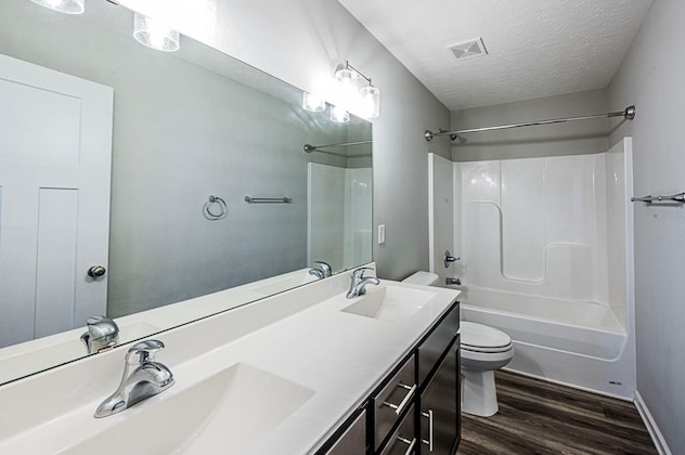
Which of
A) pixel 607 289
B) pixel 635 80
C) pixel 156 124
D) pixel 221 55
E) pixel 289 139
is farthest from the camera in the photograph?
pixel 607 289

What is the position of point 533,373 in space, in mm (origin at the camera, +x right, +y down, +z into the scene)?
(1471, 1121, 2436)

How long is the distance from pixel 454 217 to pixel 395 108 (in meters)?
1.68

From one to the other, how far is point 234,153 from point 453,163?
2.91 m

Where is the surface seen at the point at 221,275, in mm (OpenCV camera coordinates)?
(-402, 161, 1058)

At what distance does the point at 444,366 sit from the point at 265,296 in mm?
835

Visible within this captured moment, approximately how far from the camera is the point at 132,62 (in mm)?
821

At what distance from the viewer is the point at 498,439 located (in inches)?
70.1

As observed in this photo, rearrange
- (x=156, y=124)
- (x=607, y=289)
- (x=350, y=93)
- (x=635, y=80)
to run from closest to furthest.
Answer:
(x=156, y=124), (x=350, y=93), (x=635, y=80), (x=607, y=289)

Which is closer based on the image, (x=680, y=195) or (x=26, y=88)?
(x=26, y=88)

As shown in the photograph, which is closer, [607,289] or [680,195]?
[680,195]

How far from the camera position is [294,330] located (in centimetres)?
111

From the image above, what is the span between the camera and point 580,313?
9.21ft

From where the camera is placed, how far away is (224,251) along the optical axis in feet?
3.51

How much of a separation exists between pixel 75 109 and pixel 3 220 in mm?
274

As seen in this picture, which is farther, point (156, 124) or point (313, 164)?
point (313, 164)

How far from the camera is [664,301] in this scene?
63.7 inches

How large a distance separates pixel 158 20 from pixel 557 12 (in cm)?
197

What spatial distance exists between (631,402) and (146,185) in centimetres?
304

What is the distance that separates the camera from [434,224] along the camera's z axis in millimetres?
2878

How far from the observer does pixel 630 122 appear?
2.16 metres

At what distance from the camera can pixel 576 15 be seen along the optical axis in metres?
1.76

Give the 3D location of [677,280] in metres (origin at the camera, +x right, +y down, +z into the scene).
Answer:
(1.54, 0.24, 1.46)
